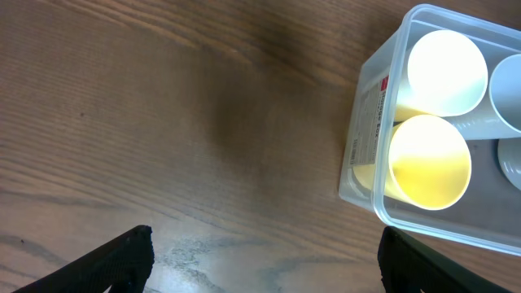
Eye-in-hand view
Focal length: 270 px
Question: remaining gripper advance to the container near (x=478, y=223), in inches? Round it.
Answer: 7 in

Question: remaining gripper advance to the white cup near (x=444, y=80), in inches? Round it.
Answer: 6 in

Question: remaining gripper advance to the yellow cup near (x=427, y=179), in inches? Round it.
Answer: 5 in

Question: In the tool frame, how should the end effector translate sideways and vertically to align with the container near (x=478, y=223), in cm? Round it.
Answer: 26 cm right, 15 cm down

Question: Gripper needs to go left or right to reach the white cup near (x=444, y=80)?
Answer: right

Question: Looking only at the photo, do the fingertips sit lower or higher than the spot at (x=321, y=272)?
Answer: higher

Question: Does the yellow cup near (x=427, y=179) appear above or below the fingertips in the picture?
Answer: above

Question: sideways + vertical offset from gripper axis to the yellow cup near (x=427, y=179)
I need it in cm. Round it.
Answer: 15 cm right, 6 cm down

